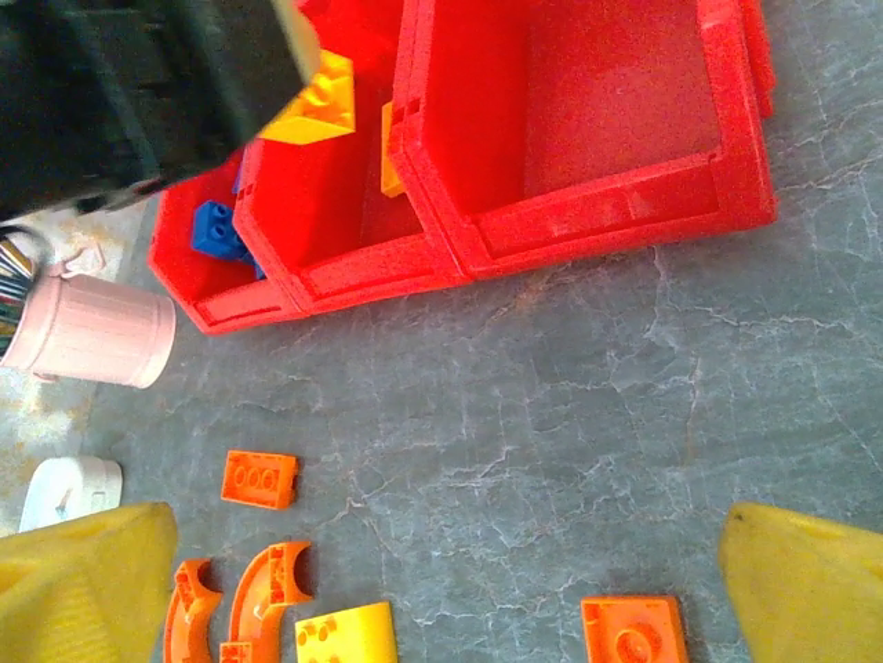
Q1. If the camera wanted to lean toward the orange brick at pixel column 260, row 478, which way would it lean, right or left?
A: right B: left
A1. B

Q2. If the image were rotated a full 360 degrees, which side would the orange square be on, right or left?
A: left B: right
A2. B

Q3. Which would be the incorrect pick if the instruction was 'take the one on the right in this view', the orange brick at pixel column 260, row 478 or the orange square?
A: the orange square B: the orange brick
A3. B

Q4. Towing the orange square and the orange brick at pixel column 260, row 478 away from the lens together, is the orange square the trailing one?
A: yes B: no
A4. A

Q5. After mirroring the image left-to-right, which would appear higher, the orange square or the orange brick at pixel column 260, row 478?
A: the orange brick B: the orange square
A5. A

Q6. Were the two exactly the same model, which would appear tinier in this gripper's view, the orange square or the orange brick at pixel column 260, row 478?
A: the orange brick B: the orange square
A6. A

